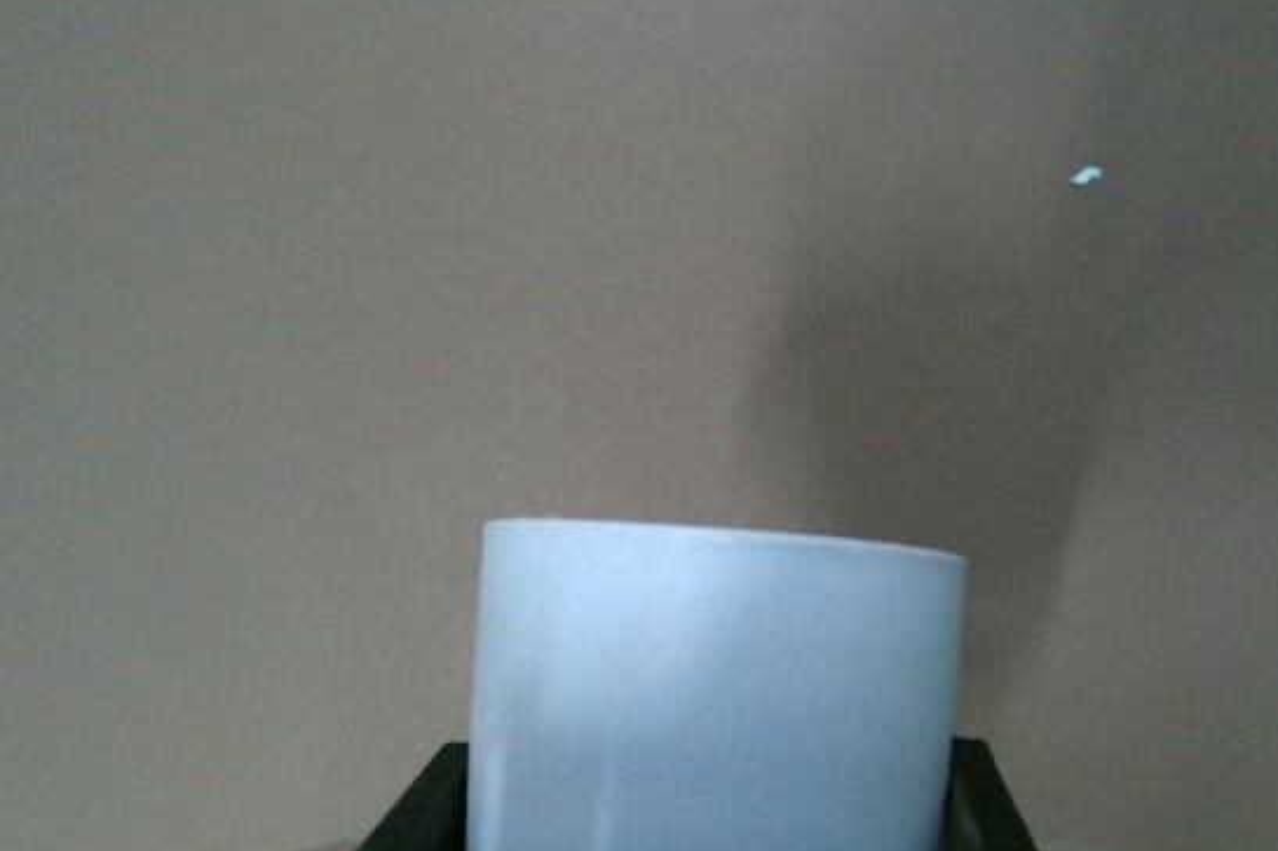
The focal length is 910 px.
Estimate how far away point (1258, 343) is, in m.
0.247
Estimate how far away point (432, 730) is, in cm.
27.4
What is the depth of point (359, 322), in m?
0.258
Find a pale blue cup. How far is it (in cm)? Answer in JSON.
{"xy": [716, 709], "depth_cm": 11.3}
